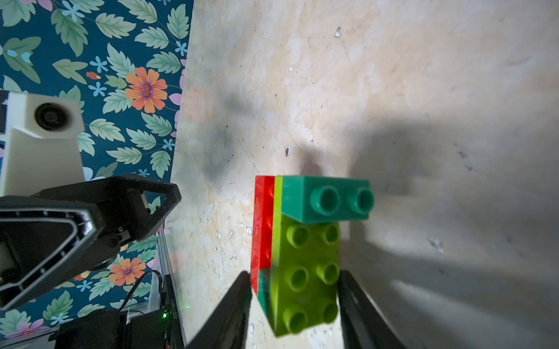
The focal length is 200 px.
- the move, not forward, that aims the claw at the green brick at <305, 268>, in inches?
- 0.2in right, then 0.9in up.
